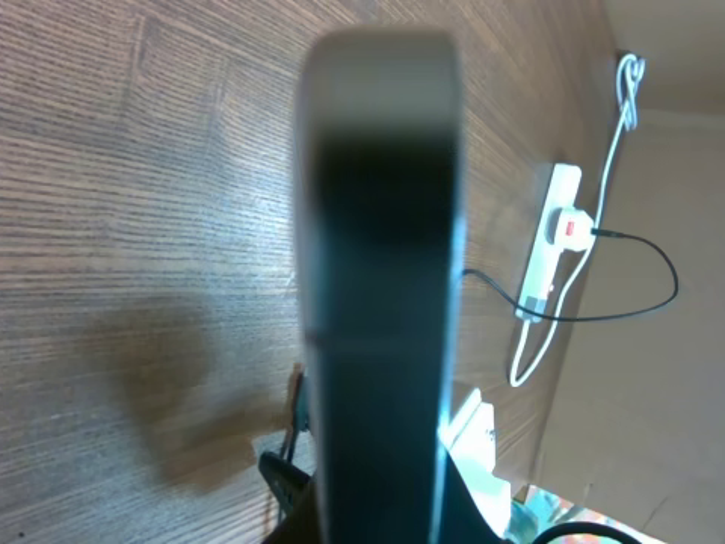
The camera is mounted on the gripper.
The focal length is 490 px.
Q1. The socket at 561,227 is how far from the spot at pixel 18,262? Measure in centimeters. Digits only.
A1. 55.0

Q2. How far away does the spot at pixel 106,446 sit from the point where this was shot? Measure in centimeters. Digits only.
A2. 20.6

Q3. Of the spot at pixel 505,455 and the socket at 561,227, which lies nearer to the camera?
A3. socket at 561,227

